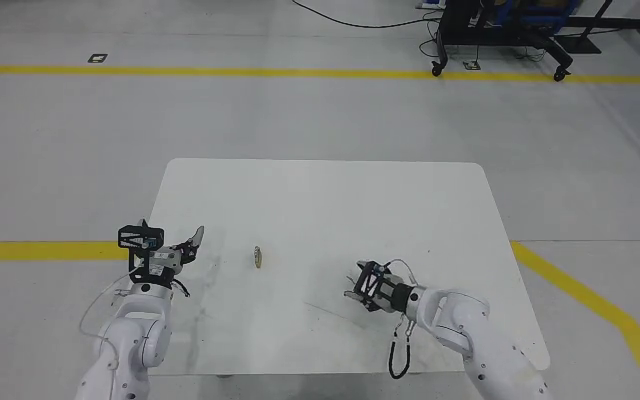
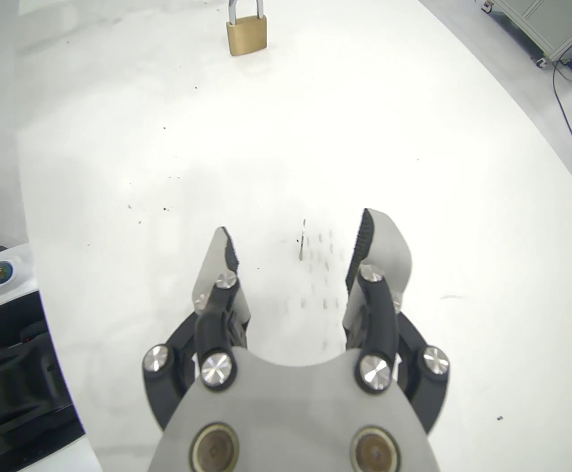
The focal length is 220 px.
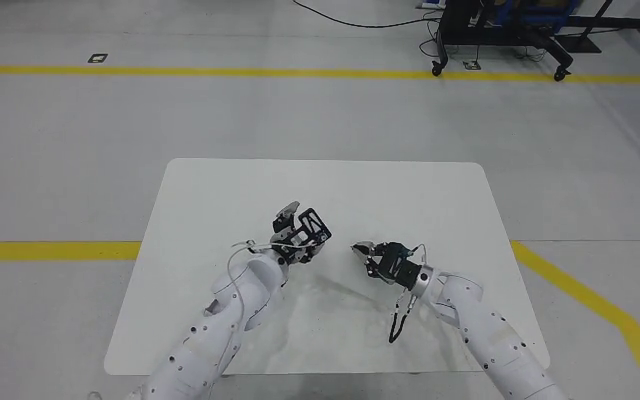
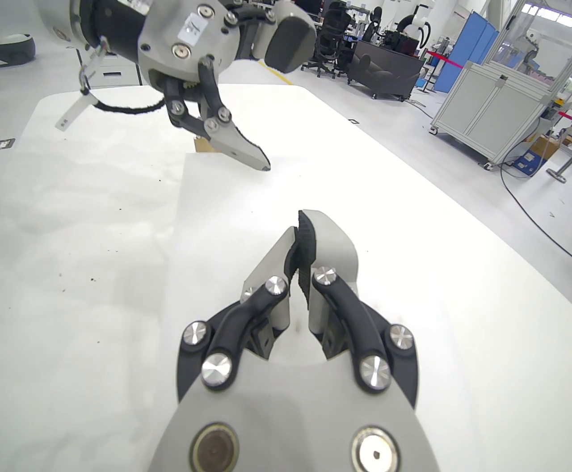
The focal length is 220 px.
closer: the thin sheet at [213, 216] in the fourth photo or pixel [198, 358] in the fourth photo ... pixel [198, 358] in the fourth photo
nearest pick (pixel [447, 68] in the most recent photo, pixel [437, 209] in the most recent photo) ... pixel [437, 209] in the most recent photo
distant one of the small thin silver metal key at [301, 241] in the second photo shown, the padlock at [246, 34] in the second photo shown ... the padlock
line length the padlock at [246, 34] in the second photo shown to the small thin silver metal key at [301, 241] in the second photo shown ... 9.3 in
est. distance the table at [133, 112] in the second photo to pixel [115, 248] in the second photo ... 5.5 in
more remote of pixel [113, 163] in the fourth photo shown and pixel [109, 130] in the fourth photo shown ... pixel [109, 130] in the fourth photo shown
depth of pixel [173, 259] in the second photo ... 6.5 in
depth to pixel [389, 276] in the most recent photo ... 8.5 in
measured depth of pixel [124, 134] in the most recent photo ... 13.2 in
